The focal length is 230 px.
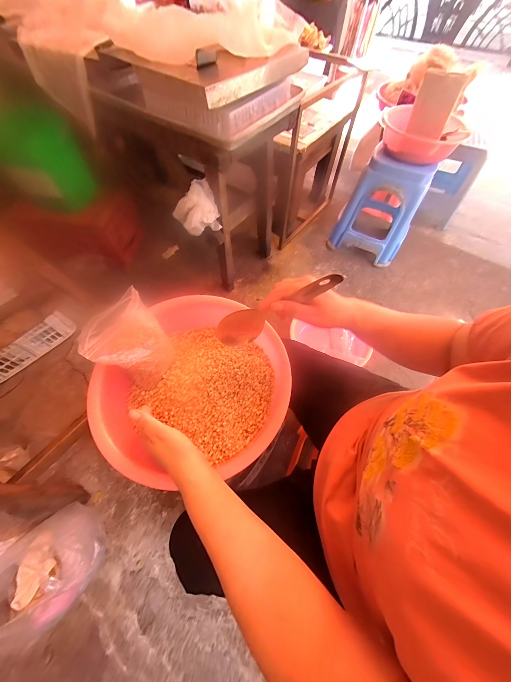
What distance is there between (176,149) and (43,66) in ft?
1.777

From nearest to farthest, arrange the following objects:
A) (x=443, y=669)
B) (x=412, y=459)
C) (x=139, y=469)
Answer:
1. (x=443, y=669)
2. (x=412, y=459)
3. (x=139, y=469)

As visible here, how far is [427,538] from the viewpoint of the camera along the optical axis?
178mm

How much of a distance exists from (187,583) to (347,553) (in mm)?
329

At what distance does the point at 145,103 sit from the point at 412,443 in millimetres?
1104

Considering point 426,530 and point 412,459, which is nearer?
point 426,530

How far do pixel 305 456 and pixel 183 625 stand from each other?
20.17 inches

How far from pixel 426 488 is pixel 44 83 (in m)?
1.440

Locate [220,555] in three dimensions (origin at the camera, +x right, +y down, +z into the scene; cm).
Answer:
(-3.7, 22.6, 24.5)

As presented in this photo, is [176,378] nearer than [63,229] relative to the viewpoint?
Yes

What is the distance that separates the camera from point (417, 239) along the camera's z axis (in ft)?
4.357

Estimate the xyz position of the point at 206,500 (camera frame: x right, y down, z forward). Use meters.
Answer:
(-0.056, 0.182, 0.266)

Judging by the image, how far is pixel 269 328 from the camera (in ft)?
1.425

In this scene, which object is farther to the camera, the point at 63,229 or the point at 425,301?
the point at 425,301

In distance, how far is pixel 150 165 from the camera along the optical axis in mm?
1293

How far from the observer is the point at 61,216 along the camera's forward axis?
3.283ft

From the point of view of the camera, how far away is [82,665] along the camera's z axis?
1.857 feet

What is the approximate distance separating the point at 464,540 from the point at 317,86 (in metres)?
2.280

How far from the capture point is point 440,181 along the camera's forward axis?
5.377 feet

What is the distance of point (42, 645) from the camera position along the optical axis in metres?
0.571

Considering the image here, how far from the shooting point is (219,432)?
388 millimetres

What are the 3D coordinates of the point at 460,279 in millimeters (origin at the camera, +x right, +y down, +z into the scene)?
(1090, -328, 1237)

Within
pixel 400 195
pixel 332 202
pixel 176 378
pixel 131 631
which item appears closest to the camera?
pixel 176 378
